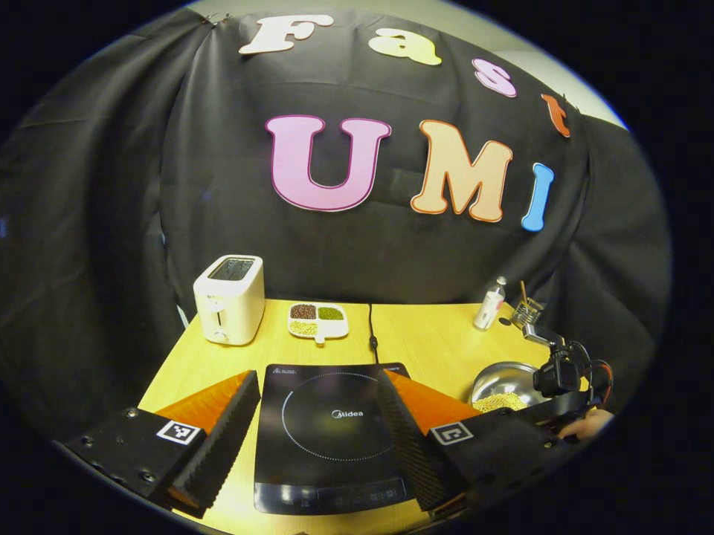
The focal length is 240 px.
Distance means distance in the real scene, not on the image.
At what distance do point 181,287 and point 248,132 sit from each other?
56.8cm

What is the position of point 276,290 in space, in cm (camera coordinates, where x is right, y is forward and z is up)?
(-23.2, 65.6, -7.5)

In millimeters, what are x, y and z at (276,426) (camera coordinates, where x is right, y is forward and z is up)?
(-102, 248, -254)

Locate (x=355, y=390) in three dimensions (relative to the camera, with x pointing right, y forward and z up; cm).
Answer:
(0.4, 34.5, -22.9)

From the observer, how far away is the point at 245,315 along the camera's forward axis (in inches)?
16.70

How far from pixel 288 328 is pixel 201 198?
1.504 ft

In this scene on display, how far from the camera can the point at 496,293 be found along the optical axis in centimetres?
58.6

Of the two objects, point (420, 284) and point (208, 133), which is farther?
point (420, 284)

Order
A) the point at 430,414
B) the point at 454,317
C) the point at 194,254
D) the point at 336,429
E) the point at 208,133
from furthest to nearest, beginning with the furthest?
the point at 454,317 → the point at 194,254 → the point at 208,133 → the point at 336,429 → the point at 430,414

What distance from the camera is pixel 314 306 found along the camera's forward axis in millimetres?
624

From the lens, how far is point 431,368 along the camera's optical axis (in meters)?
0.47

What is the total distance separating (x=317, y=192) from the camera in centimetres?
56.3

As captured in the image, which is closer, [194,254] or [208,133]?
[208,133]

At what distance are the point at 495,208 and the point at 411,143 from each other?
33.2 centimetres

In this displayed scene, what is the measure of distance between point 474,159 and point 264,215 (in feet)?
2.00

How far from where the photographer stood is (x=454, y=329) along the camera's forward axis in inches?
24.77

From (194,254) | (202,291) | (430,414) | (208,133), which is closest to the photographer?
(430,414)

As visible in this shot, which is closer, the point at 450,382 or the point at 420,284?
the point at 450,382

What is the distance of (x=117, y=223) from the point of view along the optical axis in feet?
1.21

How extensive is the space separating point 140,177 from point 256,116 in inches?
14.71

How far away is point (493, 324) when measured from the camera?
2.227ft

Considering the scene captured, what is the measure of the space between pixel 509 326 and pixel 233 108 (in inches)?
43.83

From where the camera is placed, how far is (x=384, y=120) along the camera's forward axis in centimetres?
49.4
